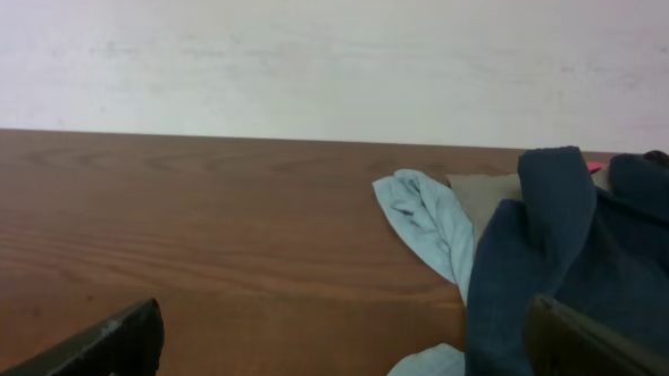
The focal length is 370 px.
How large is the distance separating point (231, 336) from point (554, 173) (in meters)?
0.328

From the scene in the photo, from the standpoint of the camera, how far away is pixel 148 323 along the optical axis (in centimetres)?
9.1

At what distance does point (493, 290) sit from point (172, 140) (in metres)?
0.546

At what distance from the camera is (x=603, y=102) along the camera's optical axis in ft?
1.782

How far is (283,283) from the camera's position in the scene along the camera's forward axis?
33.8 centimetres

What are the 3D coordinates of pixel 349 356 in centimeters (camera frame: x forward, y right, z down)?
(27.2, 1.1, 12.5)

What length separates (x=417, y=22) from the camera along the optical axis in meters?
0.520

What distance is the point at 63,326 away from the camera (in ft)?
0.969

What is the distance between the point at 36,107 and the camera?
64.5 centimetres

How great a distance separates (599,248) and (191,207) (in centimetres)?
42.7

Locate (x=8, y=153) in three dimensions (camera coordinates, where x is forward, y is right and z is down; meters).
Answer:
(0.579, -0.510, -0.053)

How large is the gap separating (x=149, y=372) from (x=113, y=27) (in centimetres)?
63.1

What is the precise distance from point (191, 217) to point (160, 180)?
0.374ft

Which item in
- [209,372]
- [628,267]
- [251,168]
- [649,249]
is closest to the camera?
[209,372]

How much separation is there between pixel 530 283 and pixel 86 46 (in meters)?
0.692

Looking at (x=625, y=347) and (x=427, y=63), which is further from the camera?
(x=427, y=63)

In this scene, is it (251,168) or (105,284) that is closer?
(105,284)

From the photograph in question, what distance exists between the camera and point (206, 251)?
37.6cm

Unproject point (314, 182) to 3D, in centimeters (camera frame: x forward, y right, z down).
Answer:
(49.9, -2.7, -0.8)

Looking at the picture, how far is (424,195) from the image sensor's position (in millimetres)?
425

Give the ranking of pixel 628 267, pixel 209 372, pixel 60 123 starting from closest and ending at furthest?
1. pixel 209 372
2. pixel 628 267
3. pixel 60 123

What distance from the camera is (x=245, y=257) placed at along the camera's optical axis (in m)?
0.369
